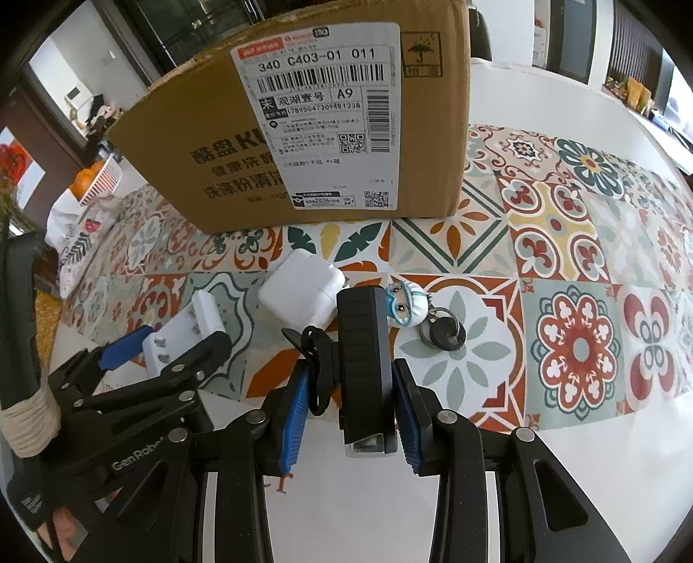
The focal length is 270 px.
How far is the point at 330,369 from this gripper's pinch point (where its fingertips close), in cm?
2.7

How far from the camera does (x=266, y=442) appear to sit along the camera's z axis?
2.64 inches

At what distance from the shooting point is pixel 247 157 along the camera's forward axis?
0.139m

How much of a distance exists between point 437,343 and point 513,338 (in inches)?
2.02

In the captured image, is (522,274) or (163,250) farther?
(163,250)

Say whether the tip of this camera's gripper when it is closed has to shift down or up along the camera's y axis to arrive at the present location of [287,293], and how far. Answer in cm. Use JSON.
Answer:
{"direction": "up", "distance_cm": 3.9}

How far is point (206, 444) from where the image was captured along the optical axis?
6.4 centimetres

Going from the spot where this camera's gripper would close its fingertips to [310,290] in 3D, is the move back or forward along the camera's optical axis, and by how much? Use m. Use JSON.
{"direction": "forward", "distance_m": 0.022}

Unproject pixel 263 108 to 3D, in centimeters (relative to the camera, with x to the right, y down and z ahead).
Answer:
(-4.4, -9.7, 10.6)

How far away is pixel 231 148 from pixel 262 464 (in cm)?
16.1

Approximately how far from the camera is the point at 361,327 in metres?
0.108

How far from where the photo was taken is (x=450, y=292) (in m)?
0.163

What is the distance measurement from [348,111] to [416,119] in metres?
0.034

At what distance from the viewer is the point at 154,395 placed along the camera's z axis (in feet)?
0.290

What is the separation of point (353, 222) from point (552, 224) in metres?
0.164

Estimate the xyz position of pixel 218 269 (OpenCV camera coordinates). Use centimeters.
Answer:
(-11.7, -2.6, 21.6)

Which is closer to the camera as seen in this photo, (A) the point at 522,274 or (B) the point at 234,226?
(A) the point at 522,274

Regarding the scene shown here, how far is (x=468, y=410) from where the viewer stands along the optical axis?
0.133 metres

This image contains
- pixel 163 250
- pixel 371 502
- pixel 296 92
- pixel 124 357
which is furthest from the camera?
pixel 163 250

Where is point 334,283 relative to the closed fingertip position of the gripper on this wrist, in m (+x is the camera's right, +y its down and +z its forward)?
(-0.010, -0.045, 0.022)

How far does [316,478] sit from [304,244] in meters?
0.166

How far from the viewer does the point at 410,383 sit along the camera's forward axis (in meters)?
0.093

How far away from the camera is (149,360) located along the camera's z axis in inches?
6.07

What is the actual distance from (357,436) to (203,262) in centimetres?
20.9

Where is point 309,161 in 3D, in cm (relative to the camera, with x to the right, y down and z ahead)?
(-2.4, -8.1, 14.3)

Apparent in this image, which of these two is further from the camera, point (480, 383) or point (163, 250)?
point (163, 250)

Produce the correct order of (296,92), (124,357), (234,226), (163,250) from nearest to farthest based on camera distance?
(296,92), (124,357), (234,226), (163,250)
